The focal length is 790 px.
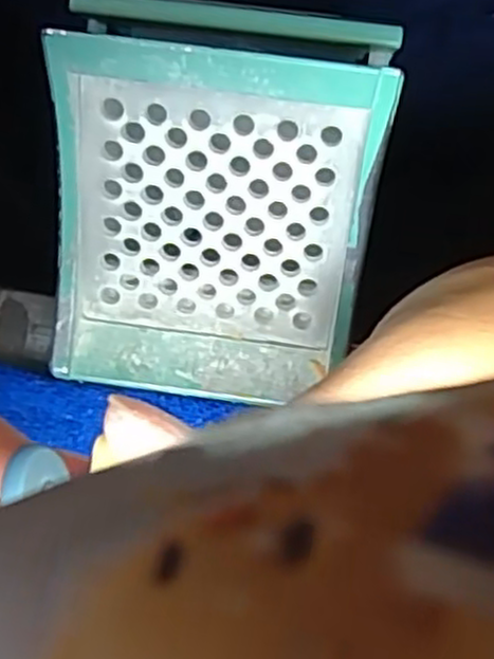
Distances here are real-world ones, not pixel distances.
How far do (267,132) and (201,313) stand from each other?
0.052 metres

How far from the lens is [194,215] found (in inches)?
7.48

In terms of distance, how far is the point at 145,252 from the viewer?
0.197 meters

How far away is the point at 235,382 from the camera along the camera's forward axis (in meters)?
0.204

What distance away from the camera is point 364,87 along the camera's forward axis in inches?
6.27

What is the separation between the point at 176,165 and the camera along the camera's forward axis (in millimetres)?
183

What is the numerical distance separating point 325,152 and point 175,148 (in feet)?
0.114

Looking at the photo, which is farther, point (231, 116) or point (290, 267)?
point (290, 267)

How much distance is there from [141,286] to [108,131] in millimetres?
42

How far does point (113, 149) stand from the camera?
18.2cm

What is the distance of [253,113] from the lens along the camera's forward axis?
0.174 meters

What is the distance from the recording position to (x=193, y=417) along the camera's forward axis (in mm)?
205

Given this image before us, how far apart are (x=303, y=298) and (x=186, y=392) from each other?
3.8 centimetres

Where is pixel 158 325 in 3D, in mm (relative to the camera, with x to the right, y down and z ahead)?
(-23, -1, 208)

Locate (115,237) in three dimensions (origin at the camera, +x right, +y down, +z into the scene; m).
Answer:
(-0.033, -0.023, 0.196)

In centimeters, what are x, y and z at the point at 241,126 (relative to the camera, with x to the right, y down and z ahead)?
(-0.1, -4.6, 17.6)

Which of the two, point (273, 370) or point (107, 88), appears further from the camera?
point (273, 370)

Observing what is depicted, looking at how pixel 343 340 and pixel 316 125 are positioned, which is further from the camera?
pixel 343 340

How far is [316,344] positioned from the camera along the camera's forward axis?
0.207 metres

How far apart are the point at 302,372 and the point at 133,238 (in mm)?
55
